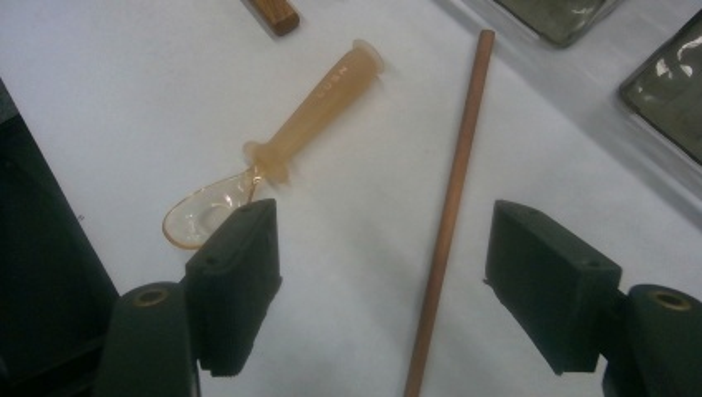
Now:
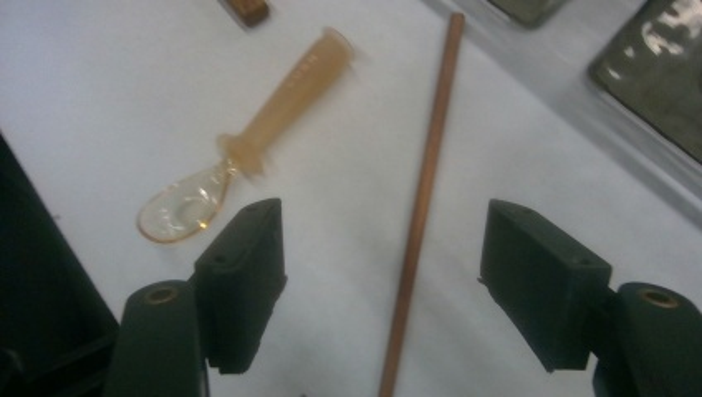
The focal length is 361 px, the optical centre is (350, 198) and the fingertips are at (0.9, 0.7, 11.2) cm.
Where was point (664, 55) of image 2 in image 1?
[697, 79]
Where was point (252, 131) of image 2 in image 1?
[279, 140]
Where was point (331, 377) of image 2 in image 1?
[352, 392]
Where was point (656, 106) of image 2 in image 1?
[688, 130]
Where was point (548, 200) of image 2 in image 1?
[576, 221]
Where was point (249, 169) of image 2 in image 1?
[274, 178]
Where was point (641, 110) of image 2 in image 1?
[672, 132]
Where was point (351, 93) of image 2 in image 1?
[379, 105]
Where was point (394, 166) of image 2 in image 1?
[421, 181]
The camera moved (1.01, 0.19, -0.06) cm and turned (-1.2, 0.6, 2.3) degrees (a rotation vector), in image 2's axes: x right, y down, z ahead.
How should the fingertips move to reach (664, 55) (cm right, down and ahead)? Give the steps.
Same point in image 1: (697, 79)
Lens distortion: small
Without the rotation = (697, 79) rotated by (1.2, -0.6, -2.3) degrees = (687, 58)
Parallax in x = 687 - 664 = 23 px
Pixels from centre = 687 - 350 = 337 px
Depth = (focal length × move right - pixels from centre × move ahead) / parallax = (361 × 1.01 - 337 × (-0.06)) / 23 = (364.61 - (-20.22)) / 23 = 384.83 / 23 = 16.7 cm
Right of the camera ≈ 14.7 cm
Down from the camera ≈ -6.7 cm
From the fingertips = (right, down, depth) - fingertips = (14.7, -6.7, 16.7) - (0.9, 0.7, 11.2) = (13.8, -7.4, 5.5) cm
Would closing now pinch that exact spot? no
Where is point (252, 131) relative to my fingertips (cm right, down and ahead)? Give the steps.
Same point in image 1: (279, 140)
Lens distortion: small
Without the rotation = (279, 140) rotated by (1.2, -0.6, -2.3) degrees = (272, 135)
Parallax in x = 272 - 252 = 20 px
Pixels from centre = 272 - 350 = -78 px
Depth = (focal length × move right - pixels from centre × move ahead) / parallax = (361 × 1.01 - (-78) × (-0.06)) / 20 = (364.61 - 4.68) / 20 = 359.93 / 20 = 18.0 cm
Right of the camera = (x - centre x) × depth / focal length = (252 - 350) × 18.0 / 361 = -4.9 cm
Down from the camera = (y - centre y) × depth / focal length = (131 - 198) × 18.0 / 361 = -3.3 cm
From the fingertips = (right, down, depth) - fingertips = (-4.9, -3.3, 18.0) - (0.9, 0.7, 11.2) = (-5.8, -4.0, 6.8) cm
Would closing now pinch that exact spot? no
